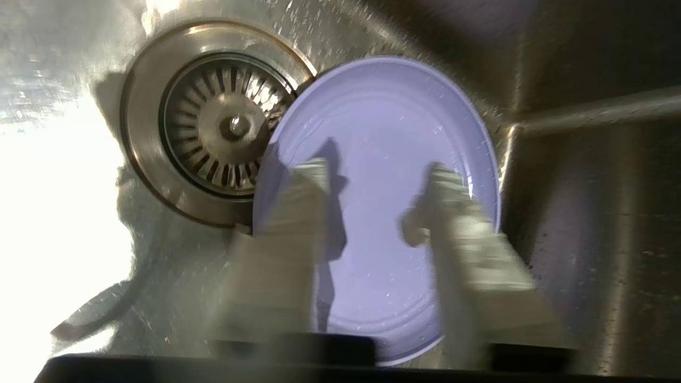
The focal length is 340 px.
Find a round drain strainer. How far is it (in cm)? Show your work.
Position in the image: (212, 123)
Opposite edges: (194, 181), (247, 57)
Span in pixels = sqrt((247 - 194)^2 + (181 - 57)^2) = 135 px
Real span ≈ 7.8 cm
Distance = focal length * real span / span in pixels = 340 * 7.8 / 135 = 19.6 cm
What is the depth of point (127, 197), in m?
0.17
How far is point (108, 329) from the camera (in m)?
0.17
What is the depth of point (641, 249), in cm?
23.9
